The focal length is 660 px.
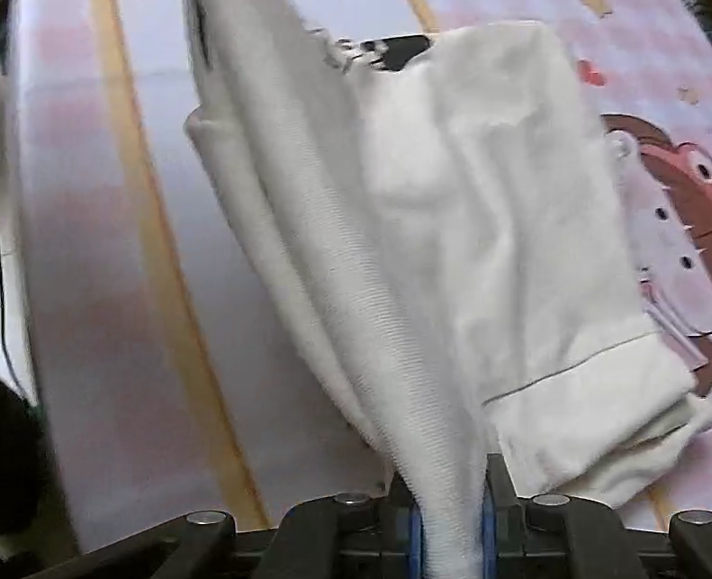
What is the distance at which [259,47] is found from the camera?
0.443 feet

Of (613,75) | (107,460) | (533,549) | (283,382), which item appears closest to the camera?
(533,549)

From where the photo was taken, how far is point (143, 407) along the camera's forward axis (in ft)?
0.824

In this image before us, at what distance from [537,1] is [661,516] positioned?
371 mm

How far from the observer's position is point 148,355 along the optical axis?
26.1 cm

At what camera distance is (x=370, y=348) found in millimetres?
120

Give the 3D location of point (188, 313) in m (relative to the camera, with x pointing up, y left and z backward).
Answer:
(-0.010, 0.070, -0.274)

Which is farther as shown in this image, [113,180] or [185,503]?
[113,180]

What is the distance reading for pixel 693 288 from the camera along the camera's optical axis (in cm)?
39.2

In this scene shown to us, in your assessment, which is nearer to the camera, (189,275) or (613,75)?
(189,275)

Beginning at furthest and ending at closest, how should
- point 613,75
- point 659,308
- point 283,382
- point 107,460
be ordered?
point 613,75 > point 659,308 > point 283,382 > point 107,460

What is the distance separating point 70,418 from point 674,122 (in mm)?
453

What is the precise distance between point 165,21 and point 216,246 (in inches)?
5.42

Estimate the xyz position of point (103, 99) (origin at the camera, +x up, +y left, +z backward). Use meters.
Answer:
(0.091, 0.124, -0.302)

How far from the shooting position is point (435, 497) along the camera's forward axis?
108 millimetres

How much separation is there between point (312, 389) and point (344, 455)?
30mm

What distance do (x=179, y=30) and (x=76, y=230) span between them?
0.129 meters

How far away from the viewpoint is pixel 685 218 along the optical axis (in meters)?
0.418

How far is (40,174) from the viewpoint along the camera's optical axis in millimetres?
276

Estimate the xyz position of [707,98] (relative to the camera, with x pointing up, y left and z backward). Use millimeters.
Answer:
(167, -295, -503)

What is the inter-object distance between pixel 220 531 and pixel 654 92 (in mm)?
495

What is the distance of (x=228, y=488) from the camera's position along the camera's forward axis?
0.250m
